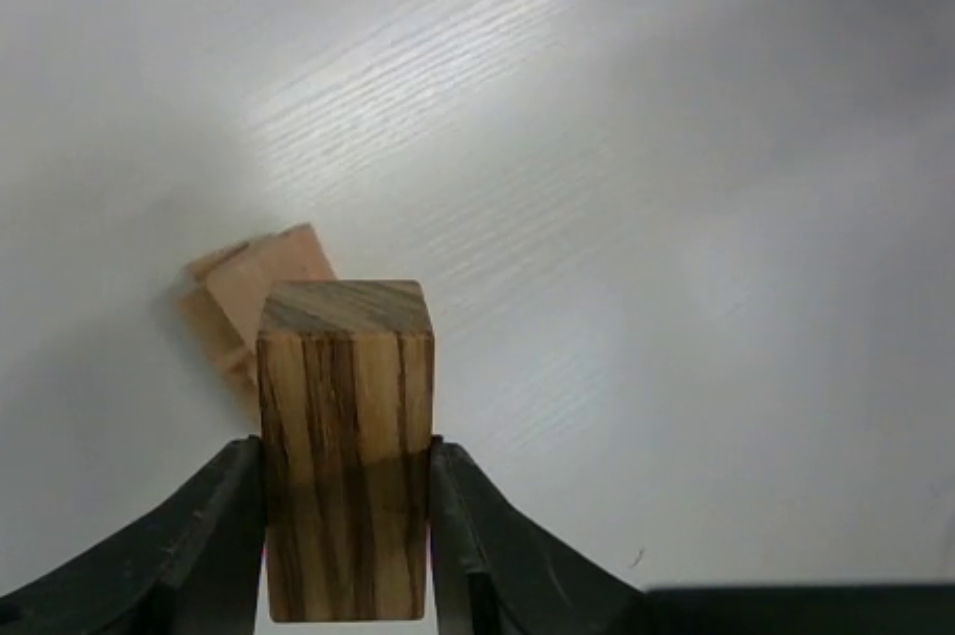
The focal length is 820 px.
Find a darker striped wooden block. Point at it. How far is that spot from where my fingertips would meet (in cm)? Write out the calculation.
Where the fingertips would meet: at (344, 451), depth ≈ 14.9 cm
Darker striped wooden block: at (343, 347), depth ≈ 13.3 cm
Ahead = object depth - fingertip depth = 13.3 - 14.9 = -1.6 cm
Right of the fingertips ≈ 0.1 cm
Down from the fingertips ≈ -1.9 cm
Straight-line distance = √(ahead² + right² + down²) = √((-1.6)² + 0.1² + (-1.9)²) = 2.5 cm
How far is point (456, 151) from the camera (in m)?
0.342
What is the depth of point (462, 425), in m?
0.367
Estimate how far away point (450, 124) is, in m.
0.339
